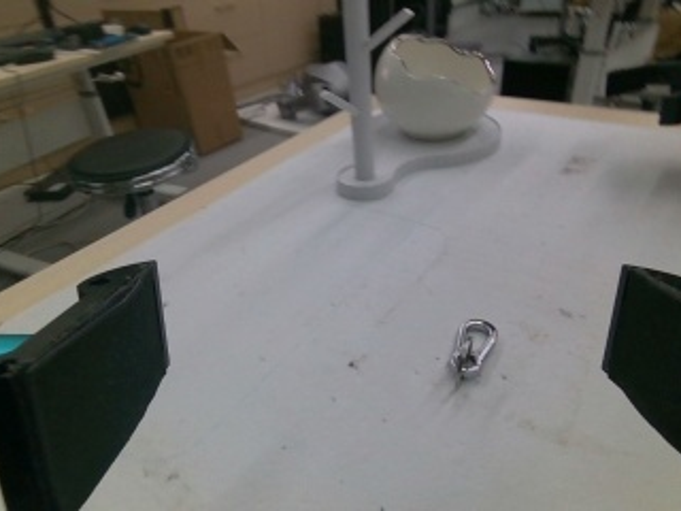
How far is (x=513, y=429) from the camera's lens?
23.5 centimetres

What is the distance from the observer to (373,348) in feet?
0.955

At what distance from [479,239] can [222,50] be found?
2.021 meters

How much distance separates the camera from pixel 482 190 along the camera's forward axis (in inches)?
18.18

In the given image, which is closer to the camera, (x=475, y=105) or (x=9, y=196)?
(x=475, y=105)

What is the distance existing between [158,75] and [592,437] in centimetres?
216.6

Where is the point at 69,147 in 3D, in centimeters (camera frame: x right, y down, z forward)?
(-100.4, -39.8, 168.4)

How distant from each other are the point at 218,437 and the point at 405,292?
0.161 meters

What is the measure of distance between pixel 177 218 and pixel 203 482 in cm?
31.0

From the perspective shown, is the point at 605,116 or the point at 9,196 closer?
the point at 605,116

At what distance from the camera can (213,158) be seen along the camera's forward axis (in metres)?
2.112

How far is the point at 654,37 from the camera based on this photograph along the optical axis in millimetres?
2397

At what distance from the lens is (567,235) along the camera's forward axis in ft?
1.256

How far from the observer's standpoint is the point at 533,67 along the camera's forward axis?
2046mm

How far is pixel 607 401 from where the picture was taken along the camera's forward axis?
0.802 feet

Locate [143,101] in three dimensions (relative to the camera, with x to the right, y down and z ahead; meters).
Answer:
(-0.915, -0.718, 2.122)

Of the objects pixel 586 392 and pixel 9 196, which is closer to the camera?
pixel 586 392
